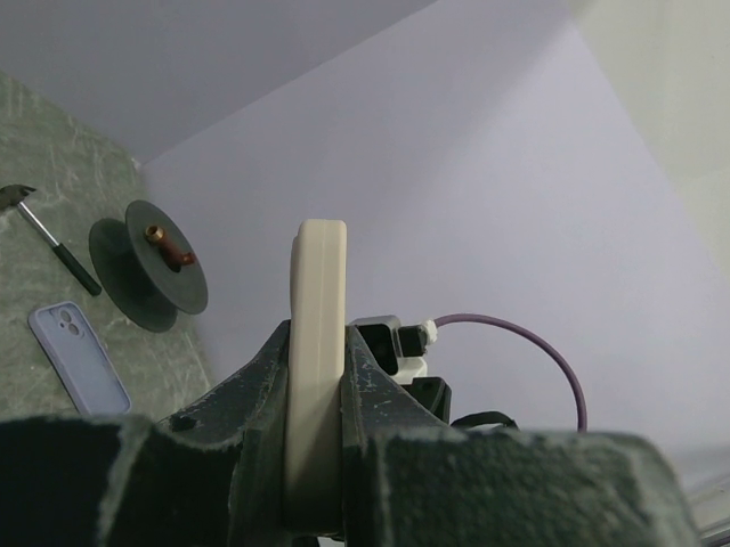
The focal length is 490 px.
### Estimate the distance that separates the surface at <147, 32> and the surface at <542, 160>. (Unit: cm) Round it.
Straight line: 69 cm.

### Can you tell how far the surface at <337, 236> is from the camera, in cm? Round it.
Approximately 12 cm.

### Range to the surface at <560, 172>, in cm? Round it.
That's 90 cm.

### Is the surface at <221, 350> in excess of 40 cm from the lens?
Yes

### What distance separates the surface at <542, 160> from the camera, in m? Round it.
Around 0.91 m.

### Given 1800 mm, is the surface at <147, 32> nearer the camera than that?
Yes

